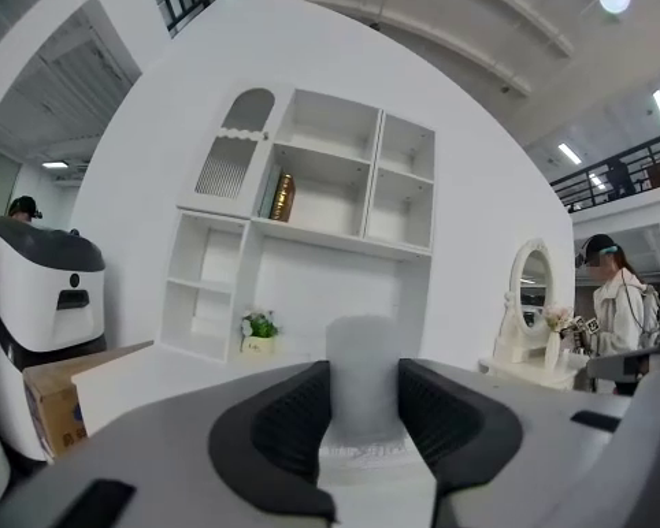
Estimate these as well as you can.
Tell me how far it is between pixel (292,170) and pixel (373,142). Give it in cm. 38.4 cm
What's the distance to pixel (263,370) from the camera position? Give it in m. 0.682 m
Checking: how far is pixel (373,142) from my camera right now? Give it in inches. 31.1 in
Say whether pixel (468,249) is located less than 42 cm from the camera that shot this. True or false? false
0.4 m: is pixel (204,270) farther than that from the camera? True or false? true
